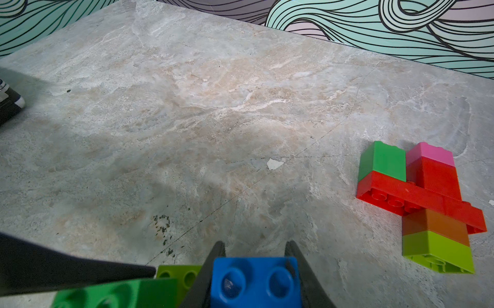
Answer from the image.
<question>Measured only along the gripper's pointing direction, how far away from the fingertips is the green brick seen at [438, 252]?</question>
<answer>Roughly 1.3 inches</answer>
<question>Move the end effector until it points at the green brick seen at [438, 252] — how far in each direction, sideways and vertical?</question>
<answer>Right 6.1 inches, then down 1.9 inches</answer>
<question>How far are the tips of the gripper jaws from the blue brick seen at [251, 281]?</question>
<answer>Roughly 1.2 inches</answer>
